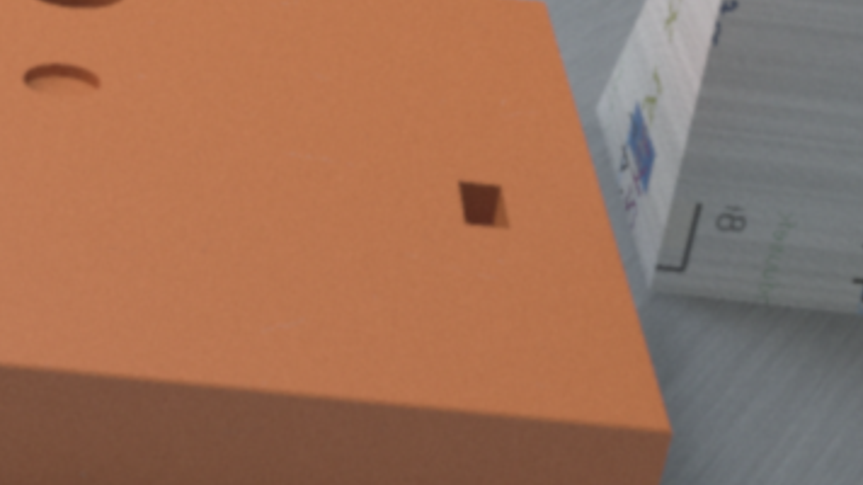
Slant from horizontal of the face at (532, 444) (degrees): 90
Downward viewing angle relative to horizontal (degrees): 30
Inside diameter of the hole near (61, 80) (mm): 17
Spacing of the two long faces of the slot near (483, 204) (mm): 9
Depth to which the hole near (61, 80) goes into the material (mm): 3
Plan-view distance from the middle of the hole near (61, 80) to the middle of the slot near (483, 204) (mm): 95
